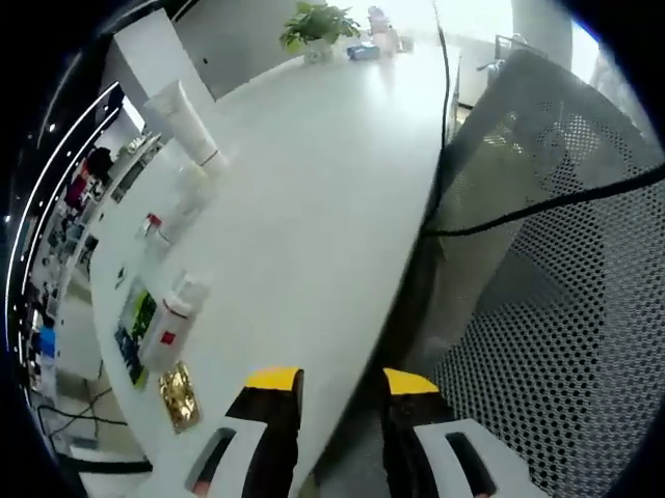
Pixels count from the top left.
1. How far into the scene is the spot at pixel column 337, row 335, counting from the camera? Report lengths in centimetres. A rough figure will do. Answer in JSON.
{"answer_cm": 15}
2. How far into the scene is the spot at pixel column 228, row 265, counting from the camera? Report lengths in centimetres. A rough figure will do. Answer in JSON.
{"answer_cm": 20}
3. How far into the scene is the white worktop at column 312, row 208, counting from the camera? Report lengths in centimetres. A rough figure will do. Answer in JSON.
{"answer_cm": 20}
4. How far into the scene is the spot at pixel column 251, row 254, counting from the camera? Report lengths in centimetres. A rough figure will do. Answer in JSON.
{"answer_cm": 20}
